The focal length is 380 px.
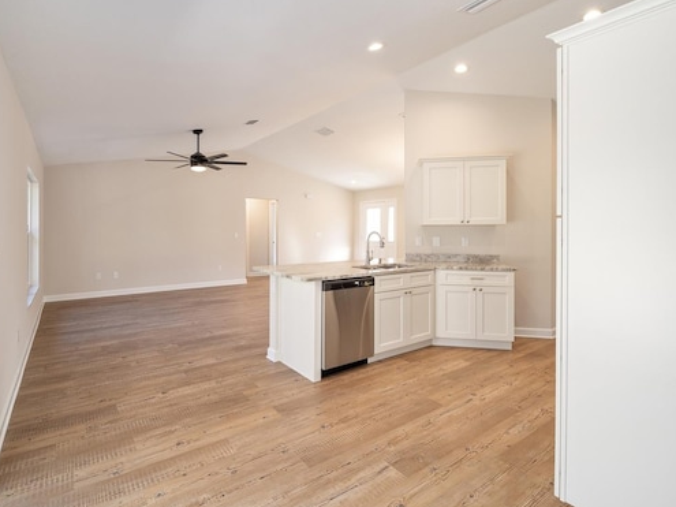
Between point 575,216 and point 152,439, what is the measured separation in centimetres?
251

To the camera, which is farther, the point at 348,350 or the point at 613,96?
the point at 348,350

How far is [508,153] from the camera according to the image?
4.69 meters

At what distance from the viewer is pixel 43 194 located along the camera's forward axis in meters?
5.93

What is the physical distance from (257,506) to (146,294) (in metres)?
6.49

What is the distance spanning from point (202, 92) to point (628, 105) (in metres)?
3.33

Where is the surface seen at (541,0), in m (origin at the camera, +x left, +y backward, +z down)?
(-1.49, -2.88, -1.87)

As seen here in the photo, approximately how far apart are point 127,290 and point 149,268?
582 millimetres

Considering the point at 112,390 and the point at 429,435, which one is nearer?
the point at 429,435

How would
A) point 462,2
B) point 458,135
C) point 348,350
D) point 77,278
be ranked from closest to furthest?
point 462,2
point 348,350
point 458,135
point 77,278

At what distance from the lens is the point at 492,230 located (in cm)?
477

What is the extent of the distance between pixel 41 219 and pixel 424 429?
253 inches

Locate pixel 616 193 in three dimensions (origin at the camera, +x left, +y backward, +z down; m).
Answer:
(-1.01, -1.47, -0.22)

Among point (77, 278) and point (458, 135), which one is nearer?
point (458, 135)

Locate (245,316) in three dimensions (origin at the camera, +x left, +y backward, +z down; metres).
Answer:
(1.39, -5.58, 0.92)

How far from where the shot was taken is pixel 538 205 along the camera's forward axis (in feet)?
15.2

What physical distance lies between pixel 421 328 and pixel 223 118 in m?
3.48

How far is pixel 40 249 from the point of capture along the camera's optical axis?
5.50 meters

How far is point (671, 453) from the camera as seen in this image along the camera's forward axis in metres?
1.40

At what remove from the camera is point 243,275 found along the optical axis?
8.84 meters

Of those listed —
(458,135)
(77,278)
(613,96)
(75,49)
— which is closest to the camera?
(613,96)

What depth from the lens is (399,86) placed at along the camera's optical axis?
470cm

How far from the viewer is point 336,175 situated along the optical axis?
397 inches
